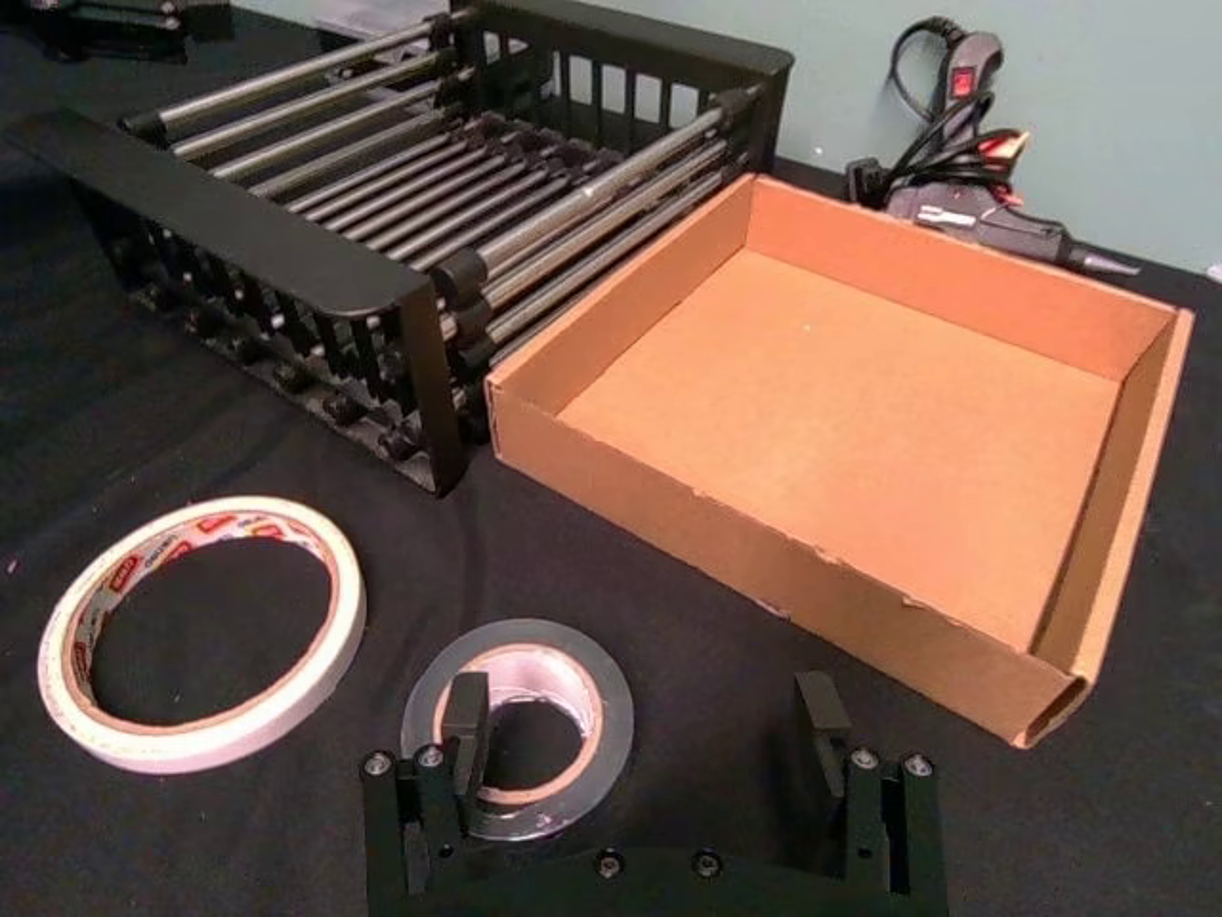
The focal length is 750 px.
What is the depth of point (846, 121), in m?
0.448
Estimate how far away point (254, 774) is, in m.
0.205
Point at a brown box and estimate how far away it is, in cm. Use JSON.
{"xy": [881, 421], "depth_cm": 30.8}
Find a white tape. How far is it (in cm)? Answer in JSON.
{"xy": [226, 736], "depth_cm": 20.2}
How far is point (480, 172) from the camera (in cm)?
43.2
